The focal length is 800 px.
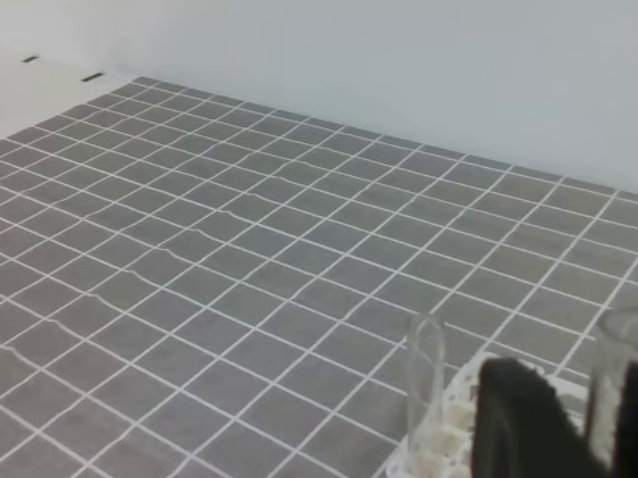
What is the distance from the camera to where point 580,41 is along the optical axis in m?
0.687

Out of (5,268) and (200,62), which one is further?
(200,62)

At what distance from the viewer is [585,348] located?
0.541 m

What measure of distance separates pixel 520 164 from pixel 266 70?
0.994 ft

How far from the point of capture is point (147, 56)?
100.8 centimetres

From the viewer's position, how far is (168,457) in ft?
1.519

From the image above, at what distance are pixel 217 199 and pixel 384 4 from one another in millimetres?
244

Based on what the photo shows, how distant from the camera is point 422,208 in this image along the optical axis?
0.708m

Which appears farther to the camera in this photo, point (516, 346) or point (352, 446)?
point (516, 346)

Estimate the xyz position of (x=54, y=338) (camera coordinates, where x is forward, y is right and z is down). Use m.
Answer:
(0.563, -0.188, 0.071)

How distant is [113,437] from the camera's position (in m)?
0.478

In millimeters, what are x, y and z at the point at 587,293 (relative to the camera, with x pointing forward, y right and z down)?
(594, 192, 39)

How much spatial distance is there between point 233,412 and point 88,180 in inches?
14.55

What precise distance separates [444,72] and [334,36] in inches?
4.93

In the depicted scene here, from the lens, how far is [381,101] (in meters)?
0.831

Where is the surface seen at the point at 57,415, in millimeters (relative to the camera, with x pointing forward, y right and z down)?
(496, -164, 110)

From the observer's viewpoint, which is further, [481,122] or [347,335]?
[481,122]

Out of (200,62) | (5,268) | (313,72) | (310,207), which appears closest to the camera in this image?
(5,268)

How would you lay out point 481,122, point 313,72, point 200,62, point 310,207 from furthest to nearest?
point 200,62 > point 313,72 > point 481,122 > point 310,207

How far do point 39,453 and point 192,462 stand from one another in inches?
3.66

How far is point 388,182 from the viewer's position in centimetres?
75.3

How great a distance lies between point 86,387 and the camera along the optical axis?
0.517 metres

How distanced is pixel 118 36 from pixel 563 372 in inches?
28.85
